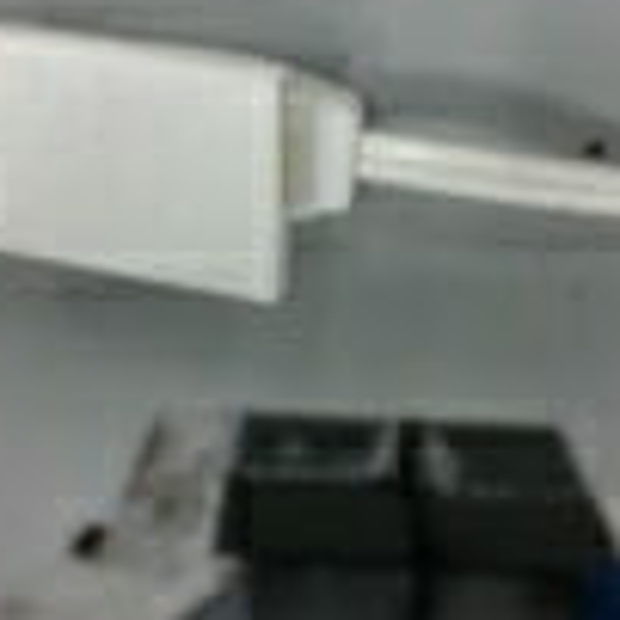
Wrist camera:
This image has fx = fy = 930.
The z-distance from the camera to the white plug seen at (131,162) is 122 millimeters.
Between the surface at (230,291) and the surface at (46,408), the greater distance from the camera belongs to the surface at (46,408).
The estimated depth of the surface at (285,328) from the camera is 161 millimeters.
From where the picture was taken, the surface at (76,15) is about 141 millimeters away.
